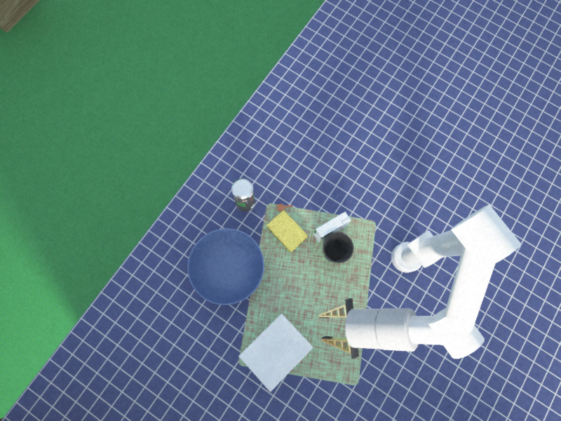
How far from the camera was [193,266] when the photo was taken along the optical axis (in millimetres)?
1045

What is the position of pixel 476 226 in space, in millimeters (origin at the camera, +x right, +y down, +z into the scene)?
(259, 22, 541)

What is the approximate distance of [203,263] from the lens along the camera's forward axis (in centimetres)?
106.9

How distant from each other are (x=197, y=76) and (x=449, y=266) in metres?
1.59

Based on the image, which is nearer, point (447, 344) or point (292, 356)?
point (447, 344)

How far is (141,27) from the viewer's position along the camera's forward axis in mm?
2179

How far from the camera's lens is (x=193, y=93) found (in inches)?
82.17

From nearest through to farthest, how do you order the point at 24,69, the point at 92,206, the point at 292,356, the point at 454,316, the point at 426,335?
the point at 454,316
the point at 426,335
the point at 292,356
the point at 92,206
the point at 24,69

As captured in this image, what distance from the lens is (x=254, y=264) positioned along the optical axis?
1069mm

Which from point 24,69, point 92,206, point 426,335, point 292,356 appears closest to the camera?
point 426,335

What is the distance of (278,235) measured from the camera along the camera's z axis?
108.2 centimetres

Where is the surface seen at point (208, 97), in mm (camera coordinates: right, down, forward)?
(-367, -578, 2084)

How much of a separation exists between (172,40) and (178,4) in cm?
22.6

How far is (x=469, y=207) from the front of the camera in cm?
114.6

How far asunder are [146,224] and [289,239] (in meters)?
1.05

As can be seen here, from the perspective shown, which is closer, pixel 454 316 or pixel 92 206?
pixel 454 316

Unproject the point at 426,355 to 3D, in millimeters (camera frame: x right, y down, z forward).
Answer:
(371, 370, 1042)

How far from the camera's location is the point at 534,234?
1.13 meters

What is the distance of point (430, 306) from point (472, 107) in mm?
607

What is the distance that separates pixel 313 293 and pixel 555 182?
76.8 cm

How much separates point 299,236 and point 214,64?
55.07 inches

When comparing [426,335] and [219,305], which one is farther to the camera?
[219,305]

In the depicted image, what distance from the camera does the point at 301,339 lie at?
3.231 feet
